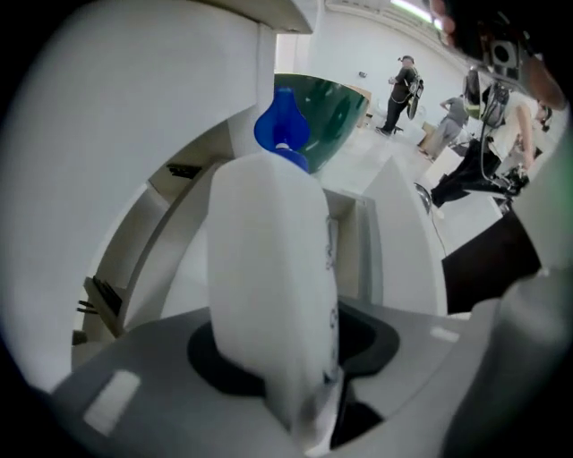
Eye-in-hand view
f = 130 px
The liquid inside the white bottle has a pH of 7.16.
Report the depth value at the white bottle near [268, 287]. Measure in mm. Roughly 46 mm.
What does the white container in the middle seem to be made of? Plastic, by the look of it
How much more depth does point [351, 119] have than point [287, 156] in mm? Roughly 472 mm.
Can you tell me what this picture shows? A fisheye view shows a white bottle with a blue top close to the camera, with a dark green curved object behind it and several people in a bright white room.
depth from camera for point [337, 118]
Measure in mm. Roughly 515 mm.
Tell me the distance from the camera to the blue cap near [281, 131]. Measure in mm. Roughly 91 mm.
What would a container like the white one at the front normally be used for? It is normally used to hold and dispense a liquid.
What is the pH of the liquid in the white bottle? pH 7.16
